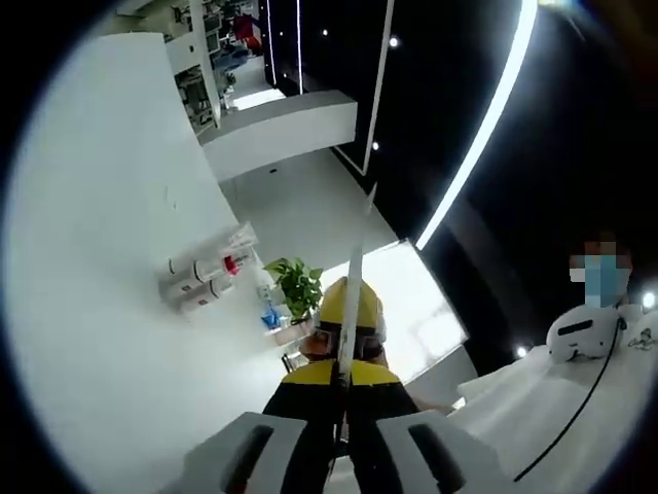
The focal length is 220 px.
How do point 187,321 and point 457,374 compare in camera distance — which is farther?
point 457,374

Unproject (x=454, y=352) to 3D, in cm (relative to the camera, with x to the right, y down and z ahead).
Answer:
(152.7, 120.1, 237.8)

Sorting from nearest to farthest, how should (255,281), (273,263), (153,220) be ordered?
(153,220) → (255,281) → (273,263)

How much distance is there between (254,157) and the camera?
8.058 feet

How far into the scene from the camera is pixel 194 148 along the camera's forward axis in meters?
0.648

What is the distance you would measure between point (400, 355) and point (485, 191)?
2.095 m

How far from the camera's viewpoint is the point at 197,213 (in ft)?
1.808

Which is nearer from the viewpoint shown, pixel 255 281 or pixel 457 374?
pixel 255 281

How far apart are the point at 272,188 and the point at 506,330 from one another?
392.2 cm

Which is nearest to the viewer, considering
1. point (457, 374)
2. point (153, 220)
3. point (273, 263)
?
point (153, 220)

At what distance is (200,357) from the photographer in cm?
29.4

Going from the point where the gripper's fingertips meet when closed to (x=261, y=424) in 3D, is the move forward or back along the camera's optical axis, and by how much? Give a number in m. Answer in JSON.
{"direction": "back", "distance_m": 0.071}

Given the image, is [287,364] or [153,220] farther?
[287,364]

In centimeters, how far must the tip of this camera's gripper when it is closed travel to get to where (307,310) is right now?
108.7

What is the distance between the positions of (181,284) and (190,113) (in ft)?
11.020

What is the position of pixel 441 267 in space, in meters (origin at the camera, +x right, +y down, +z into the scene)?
(1.477, 0.090, 2.874)

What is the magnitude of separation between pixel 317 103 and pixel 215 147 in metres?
1.404

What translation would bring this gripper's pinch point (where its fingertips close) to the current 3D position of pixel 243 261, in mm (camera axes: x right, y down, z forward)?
(-160, -49, 223)

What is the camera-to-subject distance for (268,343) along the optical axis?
82.0 cm

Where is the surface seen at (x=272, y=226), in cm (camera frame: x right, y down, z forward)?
(-91.1, -47.0, 290.5)

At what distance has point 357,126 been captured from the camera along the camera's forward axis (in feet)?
9.615

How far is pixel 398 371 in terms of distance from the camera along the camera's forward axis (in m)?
2.311

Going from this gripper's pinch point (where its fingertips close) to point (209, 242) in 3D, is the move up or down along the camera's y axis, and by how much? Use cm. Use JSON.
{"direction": "up", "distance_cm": 7.8}

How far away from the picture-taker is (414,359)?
7.779 feet

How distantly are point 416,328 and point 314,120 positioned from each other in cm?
295.7

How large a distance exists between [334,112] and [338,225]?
158.4cm

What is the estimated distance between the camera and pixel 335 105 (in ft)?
7.484
